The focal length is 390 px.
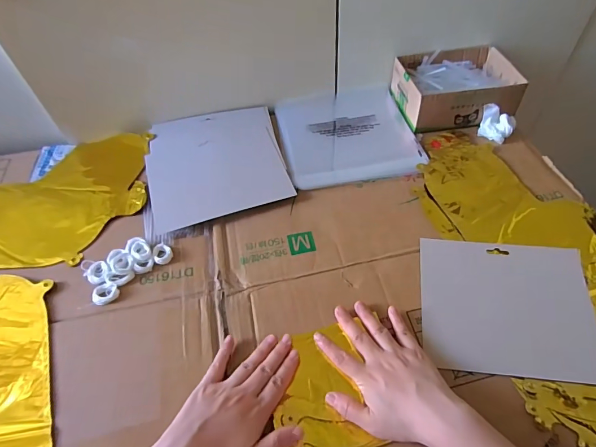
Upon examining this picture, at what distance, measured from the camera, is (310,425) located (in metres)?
0.378

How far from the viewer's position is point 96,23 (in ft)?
1.988

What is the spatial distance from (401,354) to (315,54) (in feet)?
1.772

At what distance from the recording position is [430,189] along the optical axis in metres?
0.556

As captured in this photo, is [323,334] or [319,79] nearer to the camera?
[323,334]

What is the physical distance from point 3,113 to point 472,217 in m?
1.273

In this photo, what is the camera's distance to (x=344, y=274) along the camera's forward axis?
478 mm

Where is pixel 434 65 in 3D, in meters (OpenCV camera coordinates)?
(0.235, -0.269, 0.644)

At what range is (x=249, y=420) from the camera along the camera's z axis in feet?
1.180

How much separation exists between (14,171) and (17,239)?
0.152m

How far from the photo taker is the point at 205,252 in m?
0.510

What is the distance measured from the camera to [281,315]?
0.451m

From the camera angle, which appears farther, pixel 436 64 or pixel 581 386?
pixel 436 64

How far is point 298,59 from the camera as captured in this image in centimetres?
68.9

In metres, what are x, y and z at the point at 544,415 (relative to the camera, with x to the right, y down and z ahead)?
(0.245, 0.191, 0.367)

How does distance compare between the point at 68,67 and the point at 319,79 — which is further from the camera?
the point at 319,79

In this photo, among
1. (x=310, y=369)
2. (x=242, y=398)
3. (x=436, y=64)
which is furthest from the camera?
(x=436, y=64)

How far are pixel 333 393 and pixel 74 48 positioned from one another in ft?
1.992

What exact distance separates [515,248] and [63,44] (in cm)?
69.4

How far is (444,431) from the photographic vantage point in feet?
1.070

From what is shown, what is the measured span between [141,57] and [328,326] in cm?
52.8

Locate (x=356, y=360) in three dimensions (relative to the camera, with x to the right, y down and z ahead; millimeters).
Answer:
(64, 148, 412)

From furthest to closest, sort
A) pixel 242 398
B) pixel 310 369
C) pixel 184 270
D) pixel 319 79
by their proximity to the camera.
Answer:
pixel 319 79 > pixel 184 270 > pixel 310 369 > pixel 242 398
